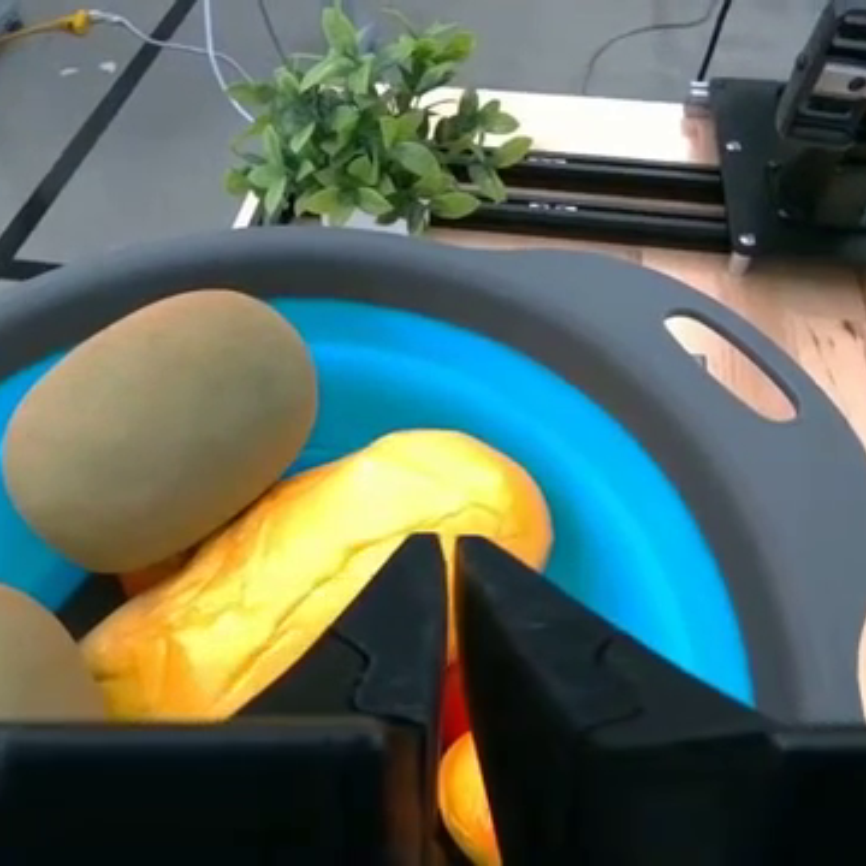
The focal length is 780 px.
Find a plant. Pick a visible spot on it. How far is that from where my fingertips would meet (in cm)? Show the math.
Where the fingertips would meet: at (451, 577), depth ≈ 11.0 cm
Plant: at (371, 121), depth ≈ 41.9 cm
Ahead = object depth − fingertip depth = 41.9 − 11.0 = 30.9 cm
Right of the fingertips ≈ -1.4 cm
Down from the fingertips ≈ -19.1 cm
Total distance = √(ahead² + right² + down²) = √(30.9² + (-1.4)² + (-19.1)²) = 36.4 cm
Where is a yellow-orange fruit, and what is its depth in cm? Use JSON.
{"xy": [323, 566], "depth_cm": 16.1}
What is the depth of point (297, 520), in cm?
16.8
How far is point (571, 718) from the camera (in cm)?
6.1
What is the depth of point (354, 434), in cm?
19.5
